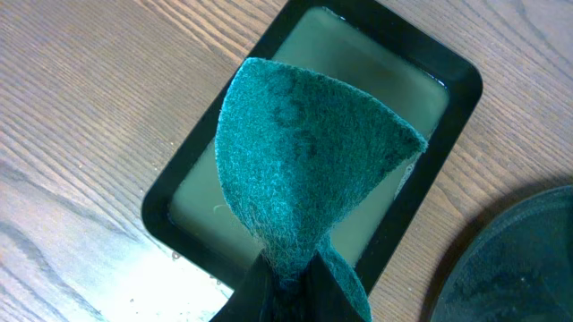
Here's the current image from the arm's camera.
A string stretched from pixel [68, 218] to pixel [138, 224] would measure 6 centimeters.
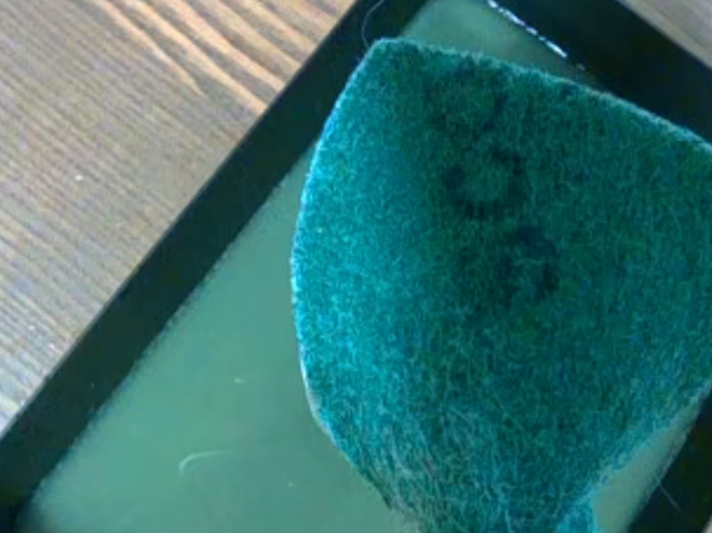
A string stretched from pixel [358, 10] to pixel [236, 442] would measure 15 centimeters.
